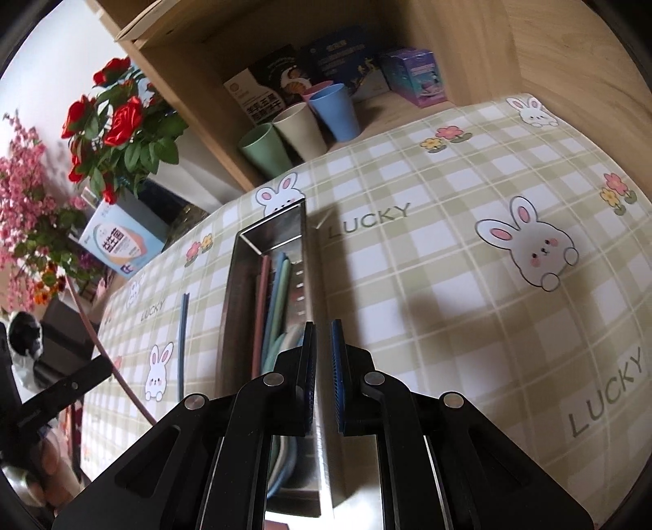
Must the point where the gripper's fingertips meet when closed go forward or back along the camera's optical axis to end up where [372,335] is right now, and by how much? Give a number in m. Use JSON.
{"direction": "forward", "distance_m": 0.059}

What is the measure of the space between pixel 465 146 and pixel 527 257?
0.179 metres

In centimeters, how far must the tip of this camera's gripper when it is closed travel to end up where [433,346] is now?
8.6

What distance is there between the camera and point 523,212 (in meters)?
0.174

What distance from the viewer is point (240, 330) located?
22.7 centimetres

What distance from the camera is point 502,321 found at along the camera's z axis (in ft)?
0.473

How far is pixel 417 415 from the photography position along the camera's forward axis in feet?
0.197

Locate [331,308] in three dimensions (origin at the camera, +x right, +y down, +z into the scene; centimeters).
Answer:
(0.9, 3.3, 22.0)

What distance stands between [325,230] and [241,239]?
0.100 m

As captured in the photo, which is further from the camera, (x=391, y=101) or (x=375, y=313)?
(x=391, y=101)

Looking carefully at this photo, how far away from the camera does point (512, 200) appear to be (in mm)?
187

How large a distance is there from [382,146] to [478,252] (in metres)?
0.226

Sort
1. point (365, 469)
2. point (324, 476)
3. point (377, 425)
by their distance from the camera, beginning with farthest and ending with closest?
point (365, 469), point (324, 476), point (377, 425)

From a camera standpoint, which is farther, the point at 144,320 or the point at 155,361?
the point at 144,320

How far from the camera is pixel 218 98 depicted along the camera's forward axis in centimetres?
37.4

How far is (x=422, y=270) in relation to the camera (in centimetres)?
19.8

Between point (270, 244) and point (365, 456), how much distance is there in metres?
0.249

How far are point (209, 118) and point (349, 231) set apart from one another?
30.3cm

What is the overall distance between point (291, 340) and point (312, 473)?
11.4cm

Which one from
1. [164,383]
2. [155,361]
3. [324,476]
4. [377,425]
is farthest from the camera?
[155,361]

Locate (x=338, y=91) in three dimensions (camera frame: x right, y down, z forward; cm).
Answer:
(2.9, -30.4, 35.0)

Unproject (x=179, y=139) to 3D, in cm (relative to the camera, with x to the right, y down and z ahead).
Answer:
(-23.4, -21.6, 32.5)

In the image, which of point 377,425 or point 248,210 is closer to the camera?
point 377,425

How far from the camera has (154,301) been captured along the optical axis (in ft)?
1.336

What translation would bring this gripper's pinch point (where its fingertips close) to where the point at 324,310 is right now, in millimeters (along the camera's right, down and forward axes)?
(1, -3, 85)

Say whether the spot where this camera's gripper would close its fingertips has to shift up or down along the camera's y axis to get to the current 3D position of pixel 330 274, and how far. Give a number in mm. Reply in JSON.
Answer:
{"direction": "up", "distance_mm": 33}

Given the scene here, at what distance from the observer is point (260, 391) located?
72mm
